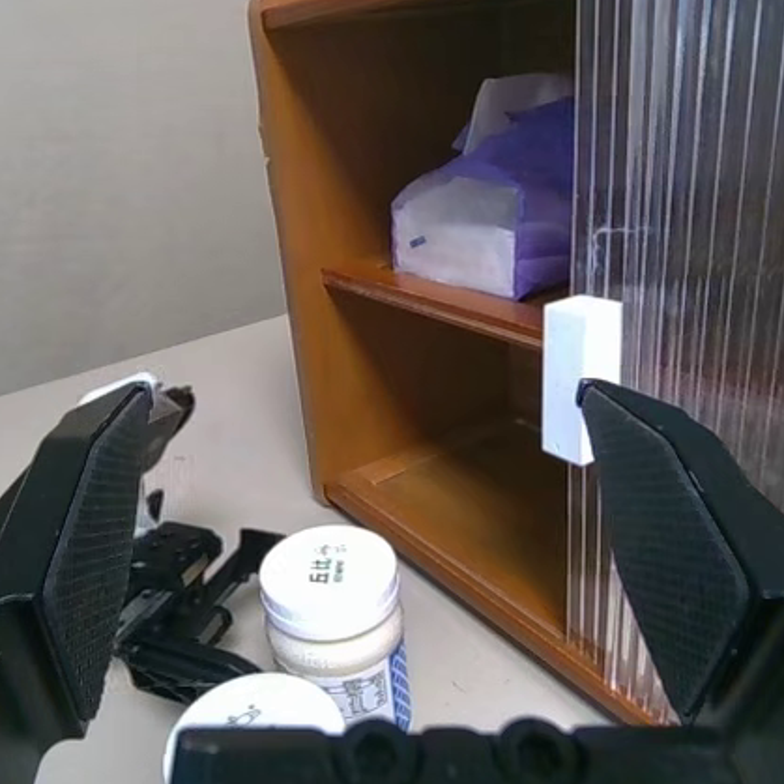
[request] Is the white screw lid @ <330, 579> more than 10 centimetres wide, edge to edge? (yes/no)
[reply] no
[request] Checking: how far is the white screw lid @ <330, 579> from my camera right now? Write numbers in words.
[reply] twenty-seven centimetres
